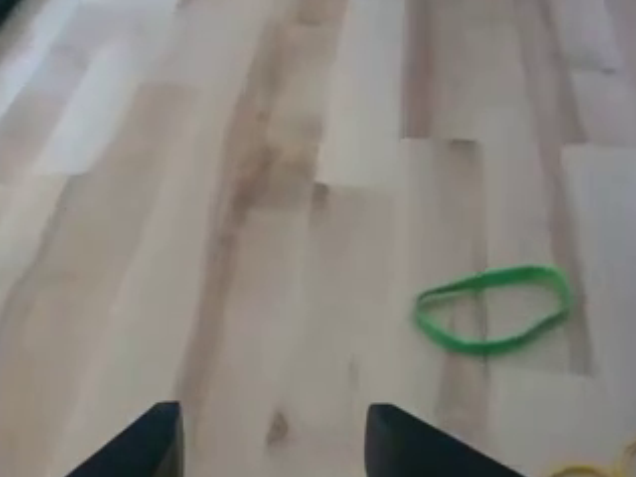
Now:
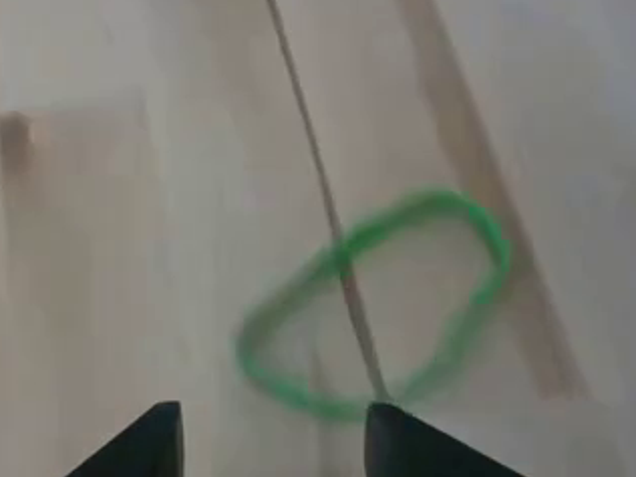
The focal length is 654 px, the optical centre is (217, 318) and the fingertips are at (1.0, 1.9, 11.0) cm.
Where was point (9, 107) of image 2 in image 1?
[320, 180]
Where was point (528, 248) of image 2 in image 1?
[584, 306]
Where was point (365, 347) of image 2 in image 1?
[481, 323]
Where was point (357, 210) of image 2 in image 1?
[495, 265]
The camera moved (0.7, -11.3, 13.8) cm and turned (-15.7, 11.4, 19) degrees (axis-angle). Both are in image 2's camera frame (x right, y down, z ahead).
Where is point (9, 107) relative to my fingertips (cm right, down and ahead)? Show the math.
Match in image 1: (320, 180)
Lens distortion: small
With the camera's turn undone = (320, 180) rotated by (15.7, -11.4, -19) degrees = (107, -28)
Shift in y = -28 − 107 = -135 px
Pixels from centre = -28 − 318 = -346 px
Depth = (focal length × move down − pixels from centre × move ahead) ÷ shift = (654 × (-11.3) − (-346) × 13.8) ÷ (-135) = (-7390.2 − (-4774.8)) ÷ (-135) = -2615.4 ÷ (-135) = 19.4 cm
Right of the camera = (x − centre x) × depth ÷ focal length = (9 − 217) × 19.4 ÷ 654 = -6.2 cm
Down from the camera = (y − centre y) × depth ÷ focal length = (107 − 318) × 19.4 ÷ 654 = -6.3 cm
Offset = (right, down, depth) − fingertips = (-6.2, -6.3, 19.4) − (1.0, 1.9, 11.0) = (-7.2, -8.2, 8.4) cm
Between the fingers? no
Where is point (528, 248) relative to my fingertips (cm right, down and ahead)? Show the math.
Match in image 1: (584, 306)
Lens distortion: small
With the camera's turn undone = (584, 306) rotated by (15.7, -11.4, -19) degrees = (395, 35)
Shift in y = 35 − 248 = -213 px
Pixels from centre = 35 − 318 = -283 px
Depth = (focal length × move down − pixels from centre × move ahead) ÷ shift = (654 × (-11.3) − (-283) × 13.8) ÷ (-213) = (-7390.2 − (-3905.4)) ÷ (-213) = -3484.8 ÷ (-213) = 16.4 cm
Right of the camera = (x − centre x) × depth ÷ focal length = (528 − 217) × 16.4 ÷ 654 = 7.8 cm
Down from the camera = (y − centre y) × depth ÷ focal length = (248 − 318) × 16.4 ÷ 654 = -1.8 cm
Offset = (right, down, depth) − fingertips = (7.8, -1.8, 16.4) − (1.0, 1.9, 11.0) = (6.8, -3.7, 5.4) cm
Between the fingers? no
